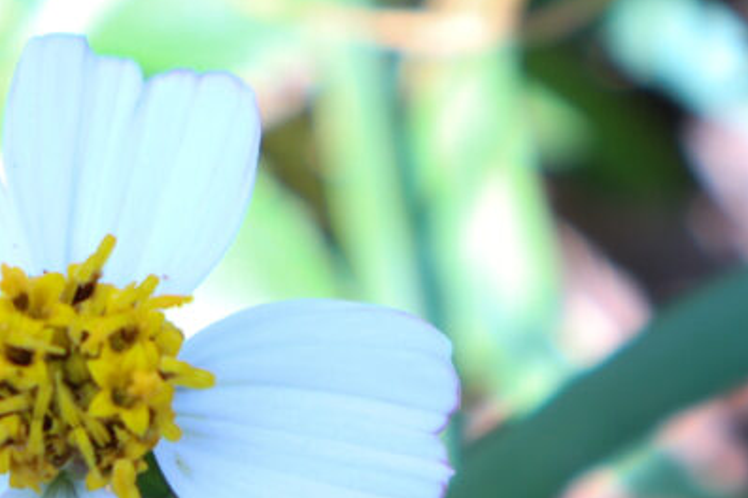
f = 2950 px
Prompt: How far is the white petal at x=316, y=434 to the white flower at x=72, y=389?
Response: 1.0 cm.

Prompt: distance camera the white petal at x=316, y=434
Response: 11.2 cm.

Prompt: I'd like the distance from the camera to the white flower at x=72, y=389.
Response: 11.7 cm.

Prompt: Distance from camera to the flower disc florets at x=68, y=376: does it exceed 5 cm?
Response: Yes.

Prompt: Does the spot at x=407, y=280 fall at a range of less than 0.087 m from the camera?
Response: No.

